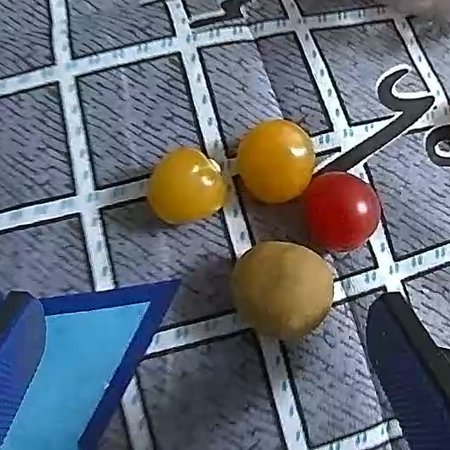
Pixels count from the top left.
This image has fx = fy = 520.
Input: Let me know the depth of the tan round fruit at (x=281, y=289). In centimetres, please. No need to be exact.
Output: Around 12cm
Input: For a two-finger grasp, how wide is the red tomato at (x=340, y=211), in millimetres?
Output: Around 21mm
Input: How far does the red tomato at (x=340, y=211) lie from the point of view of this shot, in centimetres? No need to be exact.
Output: Around 13cm
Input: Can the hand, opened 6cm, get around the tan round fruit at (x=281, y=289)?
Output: Yes
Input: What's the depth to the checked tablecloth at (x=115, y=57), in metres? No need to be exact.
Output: Around 0.16m
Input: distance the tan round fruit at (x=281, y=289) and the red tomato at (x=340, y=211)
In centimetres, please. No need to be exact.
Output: Around 3cm
